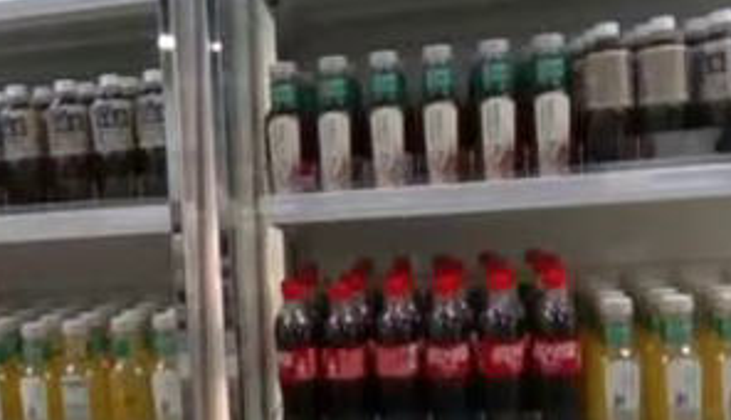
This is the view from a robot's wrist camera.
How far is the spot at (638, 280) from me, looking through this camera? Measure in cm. about 126.0 cm
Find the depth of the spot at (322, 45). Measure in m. about 1.410 m
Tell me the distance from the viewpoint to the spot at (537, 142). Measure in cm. about 116.3 cm
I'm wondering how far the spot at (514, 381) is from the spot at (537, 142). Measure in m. about 0.324 m
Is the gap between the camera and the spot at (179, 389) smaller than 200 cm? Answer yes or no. yes
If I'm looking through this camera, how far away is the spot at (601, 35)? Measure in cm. about 117.3 cm
